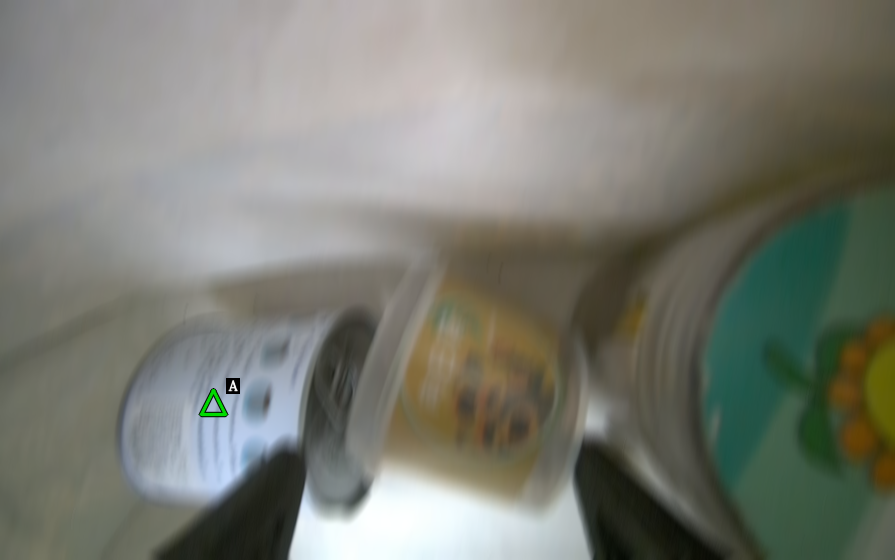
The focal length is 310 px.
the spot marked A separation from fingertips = 0.077 m.
